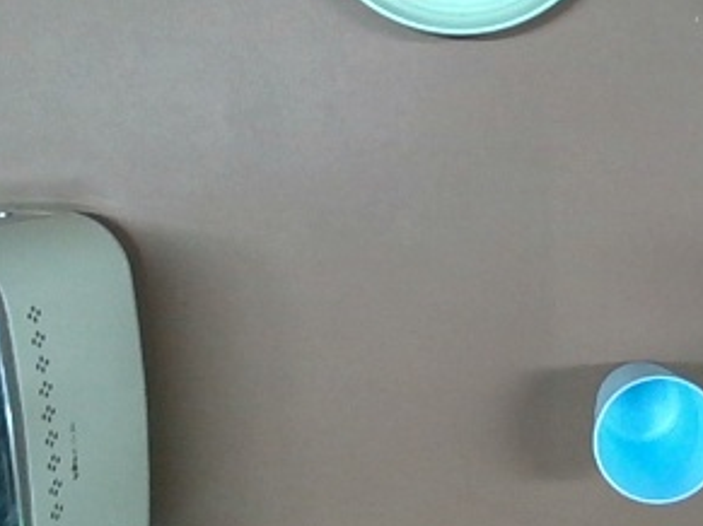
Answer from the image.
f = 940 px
Q1. Say the depth of the toaster at x=80, y=399. Use millimeters. Digits only.
A1. 556

Q2. Range to the surface at x=305, y=150? Use millimeters. Digits only.
A2. 629

Q3. From this vantage point, how far off is the surface at x=312, y=445? Use millimeters. Digits only.
A3. 652

Q4. Can you tell how far the surface at x=535, y=196 is from the camera? Use millimeters. Digits only.
A4. 607

Q5. How far apart, point to point, are the surface at x=310, y=44 and the toaster at x=80, y=399? Use millimeters. Digits only.
A5. 259

Q6. Report the depth value at the surface at x=414, y=179. Use millimeters. Digits only.
A6. 619

